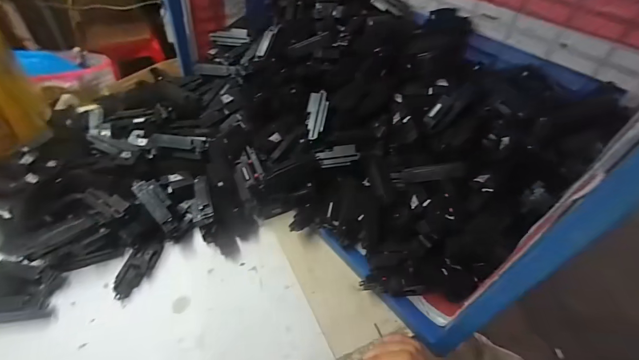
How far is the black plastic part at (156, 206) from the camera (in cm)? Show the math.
Edges: (135, 180), (174, 227)
True span ~ 10.0 cm
Apparent span = sqrt((174 - 135)**2 + (227 - 180)**2) = 61 px
Focal length ~ 310 px
Distance = focal length * true span / apparent span = 310 * 10.0 / 61 = 50.8 cm
